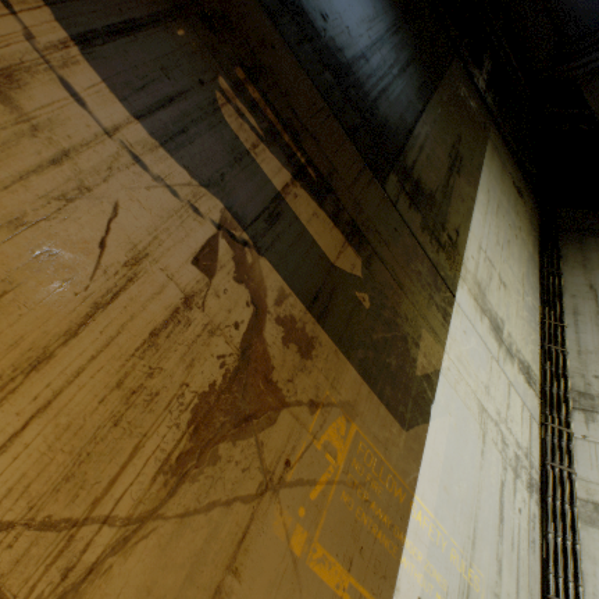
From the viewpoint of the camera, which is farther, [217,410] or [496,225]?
[496,225]

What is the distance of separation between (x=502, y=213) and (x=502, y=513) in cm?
499

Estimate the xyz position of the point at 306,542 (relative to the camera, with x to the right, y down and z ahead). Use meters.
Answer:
(0.03, 1.29, 2.30)

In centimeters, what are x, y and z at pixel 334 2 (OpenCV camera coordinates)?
(35, -327, 514)

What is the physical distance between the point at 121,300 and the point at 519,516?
425 centimetres

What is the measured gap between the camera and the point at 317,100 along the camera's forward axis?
407 centimetres

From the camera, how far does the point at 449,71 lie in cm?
802

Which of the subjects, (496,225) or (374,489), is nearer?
(374,489)

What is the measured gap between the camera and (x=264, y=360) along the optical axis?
252cm

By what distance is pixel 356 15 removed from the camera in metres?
5.53

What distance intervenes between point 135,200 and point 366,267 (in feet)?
6.72

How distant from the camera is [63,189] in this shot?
6.40ft

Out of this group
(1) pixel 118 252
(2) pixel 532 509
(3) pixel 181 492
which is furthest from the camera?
(2) pixel 532 509

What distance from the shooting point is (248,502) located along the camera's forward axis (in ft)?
6.93

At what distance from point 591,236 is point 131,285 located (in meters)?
9.29

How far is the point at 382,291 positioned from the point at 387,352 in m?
0.55

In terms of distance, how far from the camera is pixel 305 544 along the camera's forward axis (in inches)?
90.1

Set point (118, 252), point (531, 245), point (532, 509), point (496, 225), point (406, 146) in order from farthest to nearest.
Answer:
point (531, 245), point (496, 225), point (406, 146), point (532, 509), point (118, 252)

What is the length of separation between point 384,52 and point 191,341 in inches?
203

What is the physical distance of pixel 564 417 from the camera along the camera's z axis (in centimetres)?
563

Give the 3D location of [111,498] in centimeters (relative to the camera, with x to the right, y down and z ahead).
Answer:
(-74, 78, 165)

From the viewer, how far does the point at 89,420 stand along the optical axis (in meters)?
1.69

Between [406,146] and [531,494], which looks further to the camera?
[406,146]
